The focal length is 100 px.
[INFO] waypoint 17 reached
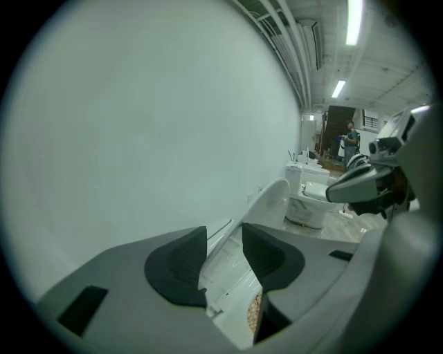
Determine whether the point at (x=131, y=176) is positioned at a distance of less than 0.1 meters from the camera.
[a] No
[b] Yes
[a]

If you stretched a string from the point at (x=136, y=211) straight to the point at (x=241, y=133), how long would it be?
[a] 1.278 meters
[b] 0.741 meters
[b]

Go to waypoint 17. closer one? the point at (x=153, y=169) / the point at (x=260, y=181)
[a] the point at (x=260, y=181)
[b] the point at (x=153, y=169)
[b]

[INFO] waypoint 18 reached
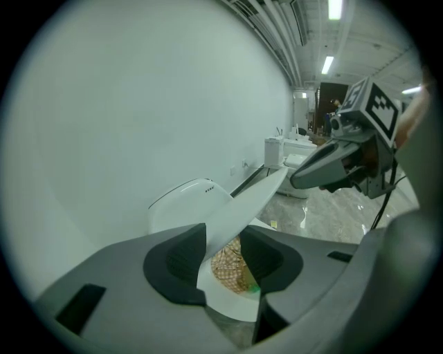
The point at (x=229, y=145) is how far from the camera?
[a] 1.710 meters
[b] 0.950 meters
[b]

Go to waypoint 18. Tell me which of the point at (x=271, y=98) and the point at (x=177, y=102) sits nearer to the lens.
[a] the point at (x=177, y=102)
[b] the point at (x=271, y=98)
[a]

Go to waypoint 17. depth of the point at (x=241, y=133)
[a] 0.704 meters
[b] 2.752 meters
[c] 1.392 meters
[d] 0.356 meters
[a]

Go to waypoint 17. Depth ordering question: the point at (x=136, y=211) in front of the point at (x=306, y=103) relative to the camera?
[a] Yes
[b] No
[a]

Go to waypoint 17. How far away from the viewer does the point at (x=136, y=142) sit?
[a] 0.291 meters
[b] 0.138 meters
[a]

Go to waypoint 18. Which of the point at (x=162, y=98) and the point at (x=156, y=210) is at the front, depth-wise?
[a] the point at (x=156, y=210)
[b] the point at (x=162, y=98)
[a]

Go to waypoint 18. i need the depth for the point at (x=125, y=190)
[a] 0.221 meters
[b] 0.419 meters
[b]

